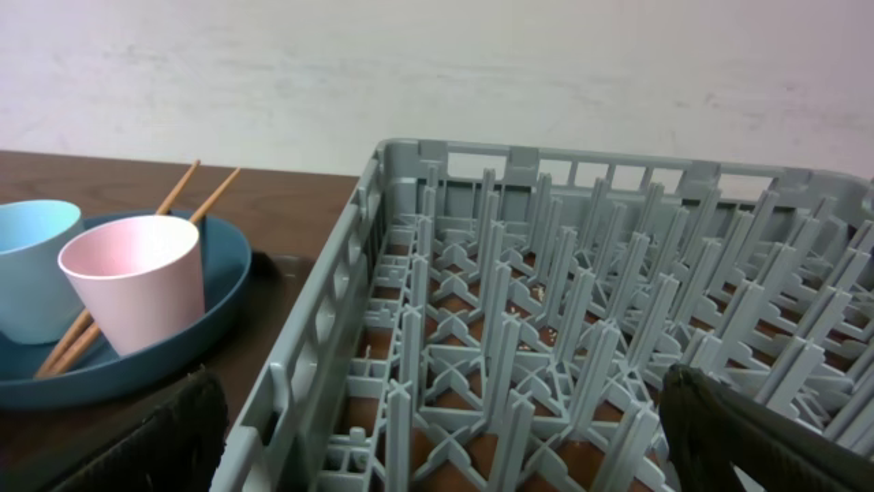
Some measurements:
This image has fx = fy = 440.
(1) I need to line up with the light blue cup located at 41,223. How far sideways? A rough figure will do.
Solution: 0.28 metres left
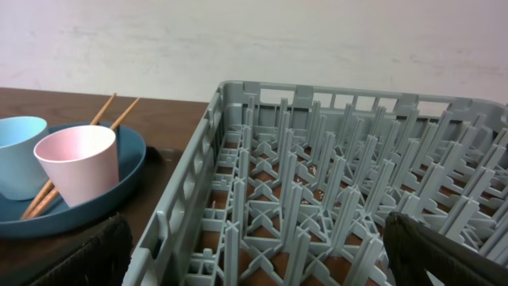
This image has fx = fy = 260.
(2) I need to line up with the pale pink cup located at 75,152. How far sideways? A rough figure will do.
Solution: 0.21 metres left
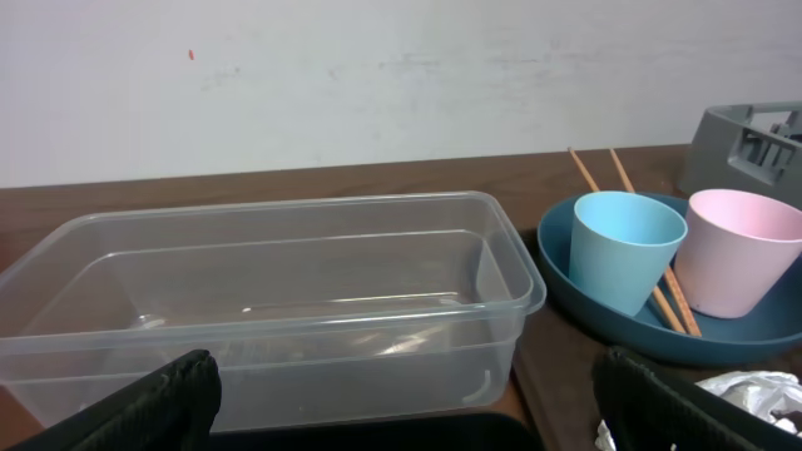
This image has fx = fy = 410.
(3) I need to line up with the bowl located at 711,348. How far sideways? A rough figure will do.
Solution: 0.19 metres right
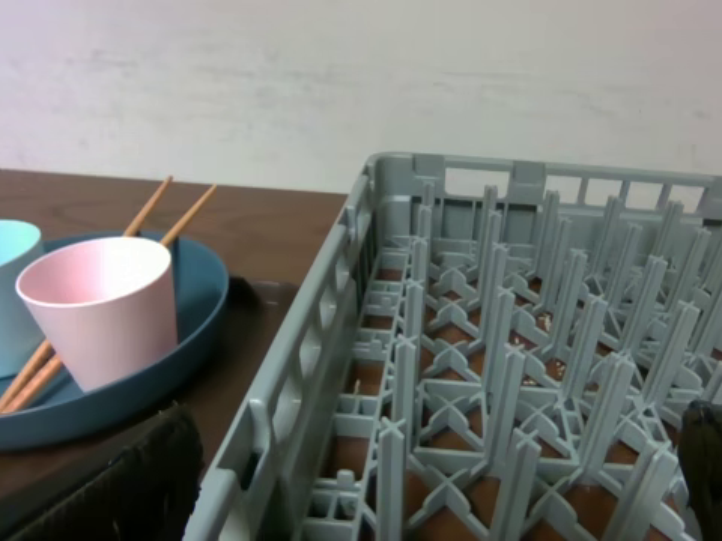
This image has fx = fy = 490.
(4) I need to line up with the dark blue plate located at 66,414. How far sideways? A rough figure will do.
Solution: 0.19 metres left
